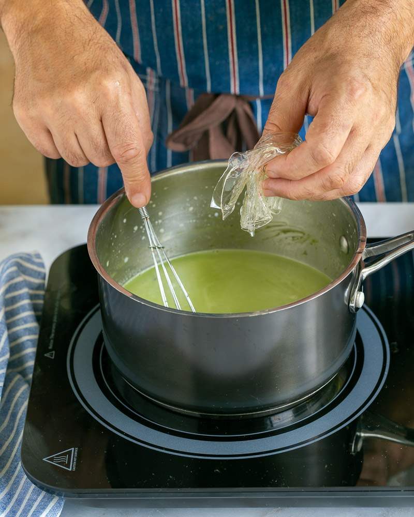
Query: Checking: how far is the metal whisk at column 162, row 262 from my camera right now? (in centimetres)
Result: ~62.5 centimeters.
